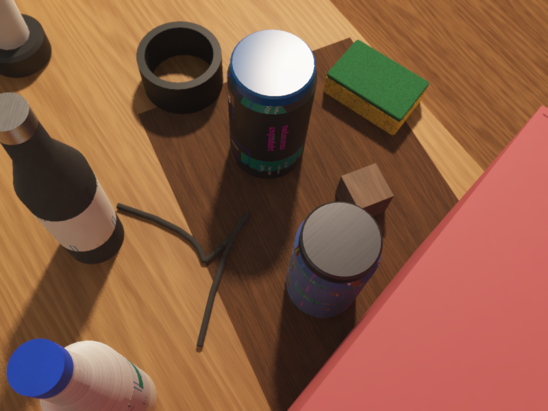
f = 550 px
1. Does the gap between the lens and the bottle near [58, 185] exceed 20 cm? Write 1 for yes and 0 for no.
1
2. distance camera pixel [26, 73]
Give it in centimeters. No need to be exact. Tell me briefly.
I'd say 63 cm.
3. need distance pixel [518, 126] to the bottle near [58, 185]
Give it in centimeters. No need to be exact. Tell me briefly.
About 151 cm apart.
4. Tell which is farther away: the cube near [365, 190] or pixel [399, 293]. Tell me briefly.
I think the cube near [365, 190].
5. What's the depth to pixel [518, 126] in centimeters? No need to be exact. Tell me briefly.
It's about 162 cm away.
